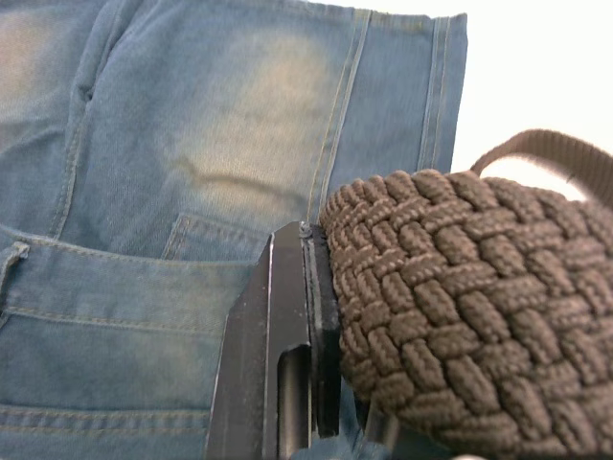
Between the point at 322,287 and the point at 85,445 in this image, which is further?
the point at 85,445

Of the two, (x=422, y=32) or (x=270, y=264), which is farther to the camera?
(x=422, y=32)

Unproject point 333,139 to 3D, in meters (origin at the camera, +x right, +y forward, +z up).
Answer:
(0.016, 0.221, 0.051)

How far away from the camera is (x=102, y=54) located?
10.61 inches

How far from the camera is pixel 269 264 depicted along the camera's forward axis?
0.233 feet

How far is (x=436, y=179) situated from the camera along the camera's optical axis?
0.062 metres

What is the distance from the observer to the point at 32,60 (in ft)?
0.906

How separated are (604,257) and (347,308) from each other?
0.123ft

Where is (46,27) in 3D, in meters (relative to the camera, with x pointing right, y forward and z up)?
(-0.203, 0.288, 0.155)

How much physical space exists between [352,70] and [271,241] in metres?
0.196

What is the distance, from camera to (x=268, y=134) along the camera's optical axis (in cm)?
22.1

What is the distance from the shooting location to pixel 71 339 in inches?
6.19

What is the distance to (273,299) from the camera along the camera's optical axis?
0.207 feet

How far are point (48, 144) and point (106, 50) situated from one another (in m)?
0.104

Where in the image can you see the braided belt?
(461, 308)

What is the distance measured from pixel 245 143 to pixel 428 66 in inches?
5.06

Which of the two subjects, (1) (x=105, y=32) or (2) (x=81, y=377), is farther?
(1) (x=105, y=32)

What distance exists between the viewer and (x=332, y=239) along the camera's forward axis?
0.233 ft
